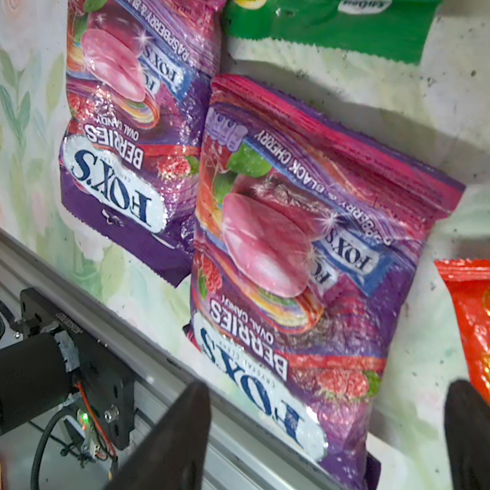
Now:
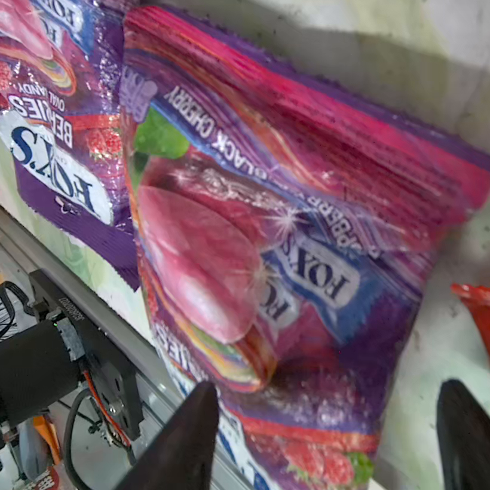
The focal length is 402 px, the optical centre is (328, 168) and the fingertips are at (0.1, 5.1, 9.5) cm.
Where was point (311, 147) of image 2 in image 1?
[356, 173]
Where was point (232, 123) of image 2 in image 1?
[303, 156]
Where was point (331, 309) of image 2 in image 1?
[360, 275]
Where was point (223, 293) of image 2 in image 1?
[287, 265]
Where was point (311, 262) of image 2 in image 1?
[346, 246]
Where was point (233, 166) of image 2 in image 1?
[301, 183]
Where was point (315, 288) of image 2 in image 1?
[349, 264]
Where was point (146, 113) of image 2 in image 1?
[239, 146]
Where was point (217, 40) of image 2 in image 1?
[288, 104]
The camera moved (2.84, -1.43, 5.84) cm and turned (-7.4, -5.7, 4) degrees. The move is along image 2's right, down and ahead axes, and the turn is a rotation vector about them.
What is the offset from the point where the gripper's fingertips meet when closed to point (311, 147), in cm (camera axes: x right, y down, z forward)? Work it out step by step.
Match in image 1: (356, 173)
Lens distortion: small
Corrected for the turn = (356, 173) rotated by (7.4, 5.7, -4) degrees = (395, 117)
Parallax in x = 395 − 311 = 84 px
Pixels from centre = 395 − 328 = 67 px
Depth = (focal length × move right − pixels from centre × move ahead) / parallax = (402 × 2.84 − 67 × 5.84) / 84 = (1141.68 − 391.28) / 84 = 750.4 / 84 = 8.9 cm
Right of the camera = (x − centre x) × depth / focal length = (311 − 328) × 8.9 / 402 = -0.4 cm
Down from the camera = (y − centre y) × depth / focal length = (147 − 168) × 8.9 / 402 = -0.5 cm
Offset = (right, down, depth) − fingertips = (-0.4, -0.5, 8.9) − (0.1, 5.1, 9.5) = (-0.5, -5.6, -0.6) cm
Would closing now pinch that exact spot? no
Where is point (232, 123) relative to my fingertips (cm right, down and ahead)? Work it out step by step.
Match in image 1: (303, 156)
Lens distortion: small
Corrected for the turn = (303, 156) rotated by (7.4, 5.7, -4) degrees = (340, 104)
Parallax in x = 340 − 232 = 108 px
Pixels from centre = 340 − 328 = 12 px
Depth = (focal length × move right − pixels from centre × move ahead) / parallax = (402 × 2.84 − 12 × 5.84) / 108 = (1141.68 − 70.08) / 108 = 1071.6 / 108 = 9.9 cm
Right of the camera = (x − centre x) × depth / focal length = (232 − 328) × 9.9 / 402 = -2.4 cm
Down from the camera = (y − centre y) × depth / focal length = (123 − 168) × 9.9 / 402 = -1.1 cm
Offset = (right, down, depth) − fingertips = (-2.4, -1.1, 9.9) − (0.1, 5.1, 9.5) = (-2.5, -6.2, 0.4) cm
Would closing now pinch that exact spot? no
